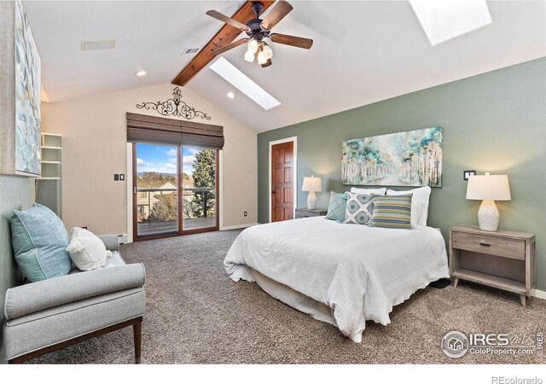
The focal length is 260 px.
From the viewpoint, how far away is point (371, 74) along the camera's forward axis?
3445 millimetres

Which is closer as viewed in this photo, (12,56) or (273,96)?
(12,56)

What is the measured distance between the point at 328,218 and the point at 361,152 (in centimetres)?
125

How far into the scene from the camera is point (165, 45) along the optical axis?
3.35 metres

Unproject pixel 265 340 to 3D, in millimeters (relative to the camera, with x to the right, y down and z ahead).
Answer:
(-53, 1073, 1896)

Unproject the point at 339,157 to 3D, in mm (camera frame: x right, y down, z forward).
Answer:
(1162, -600, 4539)

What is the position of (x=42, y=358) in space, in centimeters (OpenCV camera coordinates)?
(-149, 108, 169)

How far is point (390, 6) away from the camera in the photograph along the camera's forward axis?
248 centimetres

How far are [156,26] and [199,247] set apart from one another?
3270mm

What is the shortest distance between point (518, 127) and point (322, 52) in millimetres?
2283

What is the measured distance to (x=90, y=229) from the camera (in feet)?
15.1

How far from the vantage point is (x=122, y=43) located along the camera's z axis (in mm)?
2926

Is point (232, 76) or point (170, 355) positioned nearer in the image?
point (170, 355)

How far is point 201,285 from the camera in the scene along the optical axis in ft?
9.56

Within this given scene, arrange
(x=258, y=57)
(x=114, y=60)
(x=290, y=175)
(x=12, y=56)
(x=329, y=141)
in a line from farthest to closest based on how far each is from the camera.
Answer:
(x=290, y=175) → (x=329, y=141) → (x=114, y=60) → (x=258, y=57) → (x=12, y=56)

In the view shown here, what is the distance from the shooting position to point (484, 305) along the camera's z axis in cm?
242

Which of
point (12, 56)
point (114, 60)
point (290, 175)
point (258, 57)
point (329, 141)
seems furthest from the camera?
point (290, 175)

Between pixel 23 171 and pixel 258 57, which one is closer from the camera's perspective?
pixel 23 171

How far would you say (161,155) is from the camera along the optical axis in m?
5.32

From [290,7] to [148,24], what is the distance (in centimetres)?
154

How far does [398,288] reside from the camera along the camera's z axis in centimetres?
226

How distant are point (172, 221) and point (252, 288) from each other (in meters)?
3.32

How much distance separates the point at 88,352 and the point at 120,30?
2871 millimetres
